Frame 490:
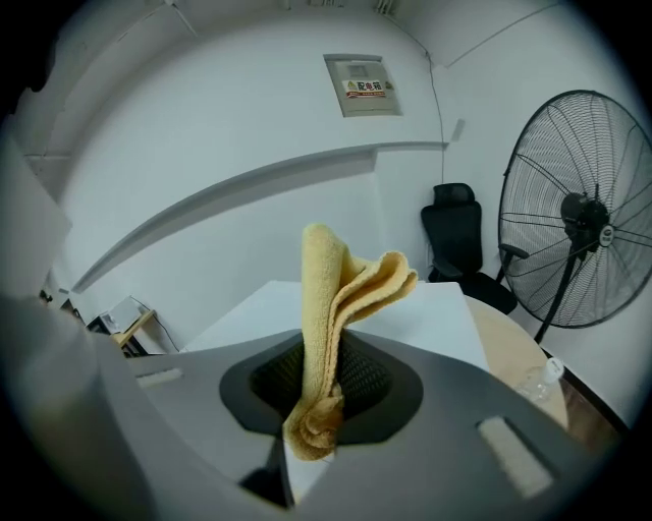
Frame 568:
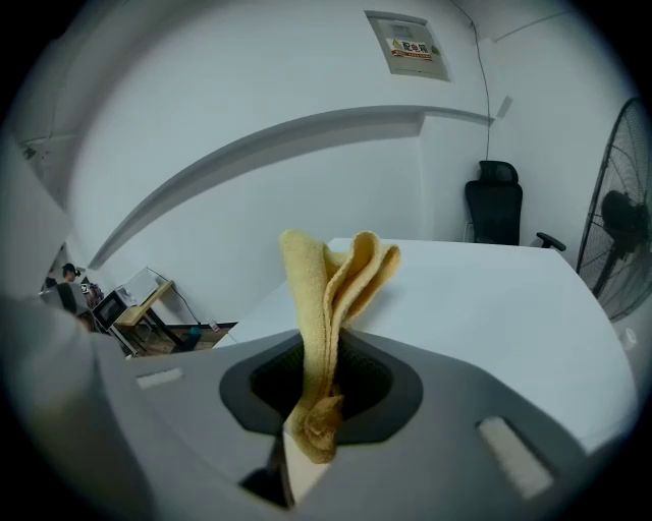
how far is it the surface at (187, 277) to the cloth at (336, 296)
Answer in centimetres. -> Approximately 179.0 centimeters.
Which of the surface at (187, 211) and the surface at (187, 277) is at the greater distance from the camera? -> The surface at (187, 277).
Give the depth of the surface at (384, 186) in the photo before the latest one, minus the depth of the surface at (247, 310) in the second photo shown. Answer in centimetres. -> -41.9 centimeters.
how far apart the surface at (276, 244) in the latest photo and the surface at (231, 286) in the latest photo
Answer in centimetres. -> Approximately 64.2 centimeters.
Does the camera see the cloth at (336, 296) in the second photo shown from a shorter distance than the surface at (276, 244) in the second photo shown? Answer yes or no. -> Yes.
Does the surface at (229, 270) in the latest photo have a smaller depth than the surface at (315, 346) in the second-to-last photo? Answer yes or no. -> No.
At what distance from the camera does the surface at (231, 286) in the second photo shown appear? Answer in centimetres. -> Approximately 127.8 centimeters.
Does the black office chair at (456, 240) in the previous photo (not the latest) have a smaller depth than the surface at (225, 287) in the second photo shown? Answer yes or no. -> Yes.
